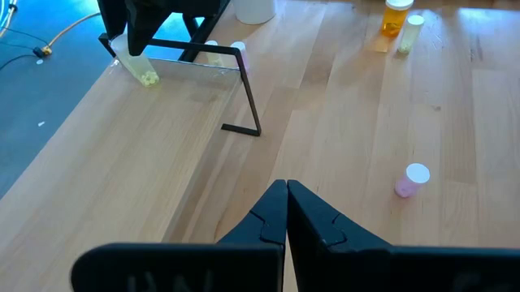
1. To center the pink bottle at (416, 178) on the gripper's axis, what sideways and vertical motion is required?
17.3 cm right, 8.5 cm down
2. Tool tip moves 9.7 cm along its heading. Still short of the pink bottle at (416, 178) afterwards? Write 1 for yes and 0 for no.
1
